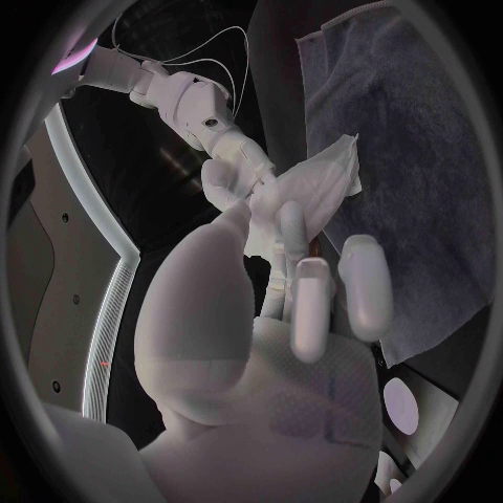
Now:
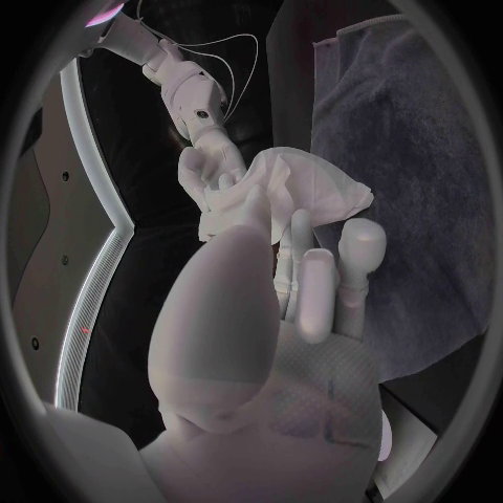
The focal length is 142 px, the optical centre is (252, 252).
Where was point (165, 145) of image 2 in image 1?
[160, 165]
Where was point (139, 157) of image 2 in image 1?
[136, 184]
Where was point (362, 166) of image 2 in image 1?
[362, 158]
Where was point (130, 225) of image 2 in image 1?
[135, 252]
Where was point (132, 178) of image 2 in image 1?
[132, 205]
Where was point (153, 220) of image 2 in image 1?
[158, 242]
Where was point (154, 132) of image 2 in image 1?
[147, 156]
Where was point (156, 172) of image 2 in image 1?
[155, 195]
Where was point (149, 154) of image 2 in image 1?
[145, 179]
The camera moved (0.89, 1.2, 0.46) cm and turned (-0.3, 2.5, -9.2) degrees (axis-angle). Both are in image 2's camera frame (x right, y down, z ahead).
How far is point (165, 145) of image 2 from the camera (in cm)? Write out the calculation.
In image 1: (160, 165)
Lens distortion: too large to triangulate
Depth ≈ 84.2 cm
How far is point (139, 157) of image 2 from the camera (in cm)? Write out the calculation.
In image 1: (136, 184)
Lens distortion: too large to triangulate
Depth ≈ 86.2 cm
